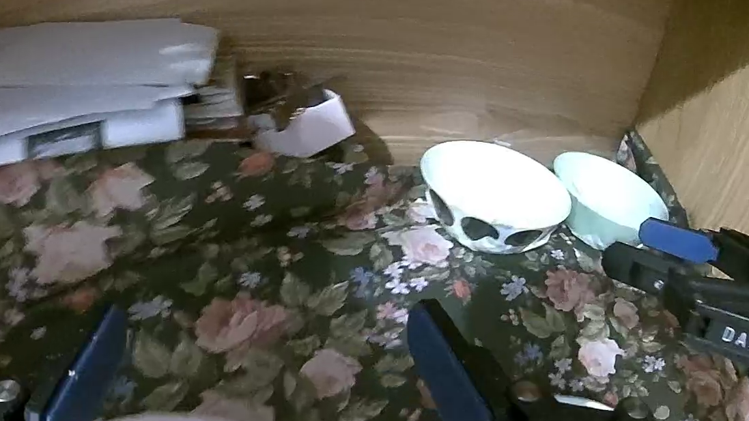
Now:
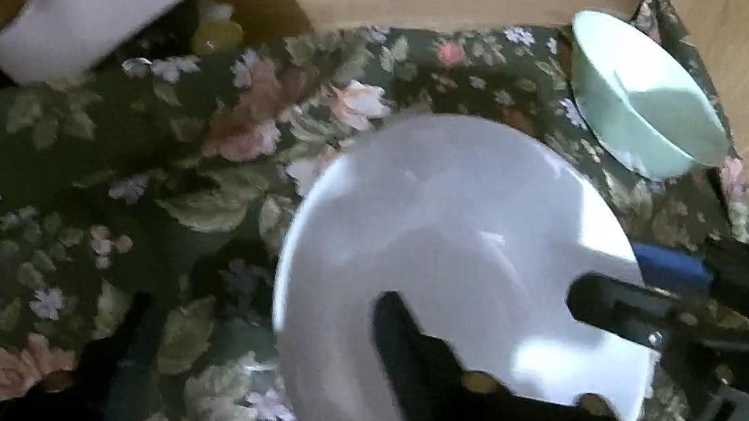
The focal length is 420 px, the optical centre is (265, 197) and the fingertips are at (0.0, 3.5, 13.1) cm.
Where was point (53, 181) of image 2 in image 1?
[286, 204]
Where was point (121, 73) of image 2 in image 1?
[324, 163]
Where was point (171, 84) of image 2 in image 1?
[341, 174]
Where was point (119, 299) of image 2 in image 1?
[295, 280]
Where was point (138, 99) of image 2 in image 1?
[328, 176]
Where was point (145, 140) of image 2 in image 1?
[325, 199]
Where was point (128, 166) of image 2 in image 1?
[312, 211]
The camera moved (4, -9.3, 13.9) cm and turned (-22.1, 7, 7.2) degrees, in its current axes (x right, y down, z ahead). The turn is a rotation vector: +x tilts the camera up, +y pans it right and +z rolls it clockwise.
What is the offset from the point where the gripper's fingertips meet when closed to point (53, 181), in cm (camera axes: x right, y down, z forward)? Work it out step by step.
In image 1: (286, 204)
Lens distortion: too large to triangulate
Estimated depth ≈ 11.7 cm
Right of the camera ≈ -6.5 cm
Down from the camera ≈ -0.5 cm
Offset = (right, down, depth) - fingertips = (-6.5, -0.5, 11.7) - (0.0, 3.5, 13.1) = (-6.5, -4.0, -1.4) cm
Would the fingertips close on that exact spot? no
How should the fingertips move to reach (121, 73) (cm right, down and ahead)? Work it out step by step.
In image 1: (324, 163)
Lens distortion: too large to triangulate
Estimated depth ≈ 11.4 cm
Right of the camera ≈ -4.2 cm
Down from the camera ≈ -3.6 cm
Offset = (right, down, depth) - fingertips = (-4.2, -3.6, 11.4) - (0.0, 3.5, 13.1) = (-4.2, -7.1, -1.7) cm
Would the fingertips close on that exact spot? no
